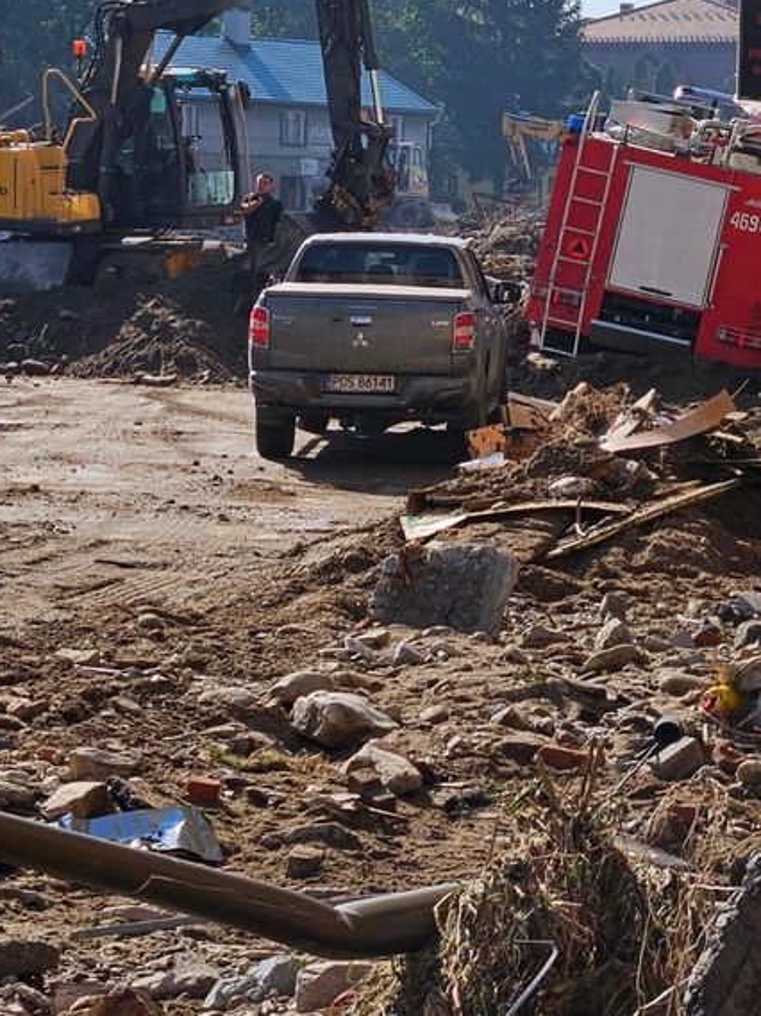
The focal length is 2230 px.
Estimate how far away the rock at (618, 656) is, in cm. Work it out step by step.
Edge pixels: (583, 670), (641, 651)
Real size ≈ 27.3 cm
Size in the image = √((641 - 583)² + (670 - 651)²) = 61 px
Distance from the camera = focal length × real size / size in the image = 2230 × 27.3 / 61 = 998.0 cm
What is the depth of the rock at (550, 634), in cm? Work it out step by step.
Edge pixels: (522, 642), (569, 633)
Real size ≈ 22.4 cm
Size in the image = √((569 - 522)² + (642 - 633)²) = 48 px
Distance from the camera = focal length × real size / size in the image = 2230 × 22.4 / 48 = 1040.7 cm
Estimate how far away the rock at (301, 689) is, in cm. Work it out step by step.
Edge pixels: (269, 704), (330, 674)
Real size ≈ 27.9 cm
Size in the image = √((330 - 269)² + (704 - 674)²) = 68 px
Distance from the camera = focal length × real size / size in the image = 2230 × 27.9 / 68 = 915.0 cm
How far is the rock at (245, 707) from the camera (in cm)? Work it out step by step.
Edge pixels: (197, 697), (283, 716)
Real size ≈ 35.8 cm
Size in the image = √((283 - 197)² + (716 - 697)²) = 88 px
Distance from the camera = focal length × real size / size in the image = 2230 × 35.8 / 88 = 907.2 cm
